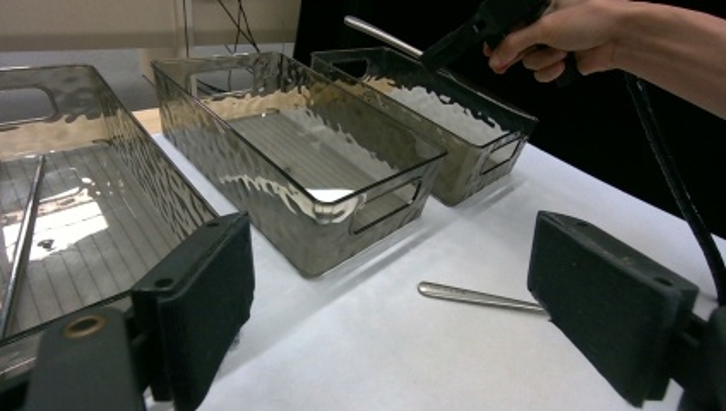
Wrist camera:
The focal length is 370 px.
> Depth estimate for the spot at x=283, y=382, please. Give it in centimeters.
roughly 22 centimeters
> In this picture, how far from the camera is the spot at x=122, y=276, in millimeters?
roughly 251 millimeters
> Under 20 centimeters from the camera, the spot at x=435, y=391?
no
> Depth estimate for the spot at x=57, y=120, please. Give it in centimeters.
roughly 33 centimeters
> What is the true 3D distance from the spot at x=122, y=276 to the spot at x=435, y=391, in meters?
roughly 0.22 meters
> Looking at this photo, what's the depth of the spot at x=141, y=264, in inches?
roughly 10 inches
